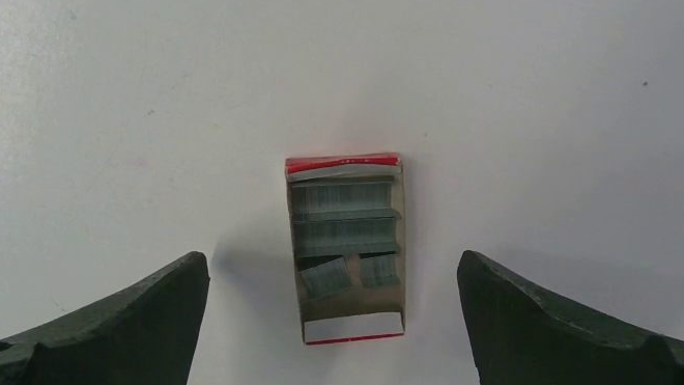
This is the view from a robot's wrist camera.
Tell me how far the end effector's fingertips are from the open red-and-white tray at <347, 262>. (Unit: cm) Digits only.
0.8
